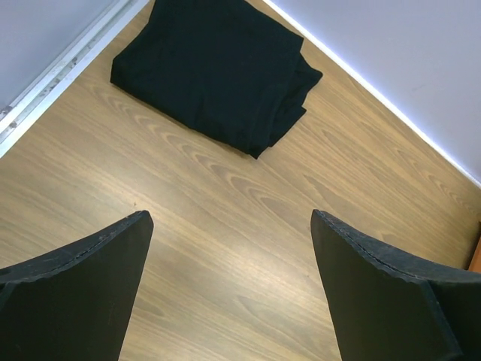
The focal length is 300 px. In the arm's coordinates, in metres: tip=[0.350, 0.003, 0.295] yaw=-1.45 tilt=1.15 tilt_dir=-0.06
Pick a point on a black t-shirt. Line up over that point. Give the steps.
Black t-shirt: at (218, 68)
Going straight down, the gripper lands at: (166, 240)
Gap right in the picture: about 0.059 m
Gap up in the picture: about 0.252 m
Picture right, in the arm's axes = (cos(yaw), sin(yaw)) = (cos(-1.45), sin(-1.45)) = (0.121, -0.993)
Picture up, in the arm's axes = (-sin(yaw), cos(yaw)) = (0.993, 0.121)
Move = gap right * picture right + gap up * picture up = 0.059 * (0.121, -0.993) + 0.252 * (0.993, 0.121) = (0.257, -0.028) m
Target = tip + move = (0.350, 0.003) + (0.257, -0.028) = (0.607, -0.025) m
Distance to move = sqrt(0.257^2 + (-0.028)^2) = 0.259 m
Lined up before moving (within 0.02 m)? 0.259 >= 0.02, so no
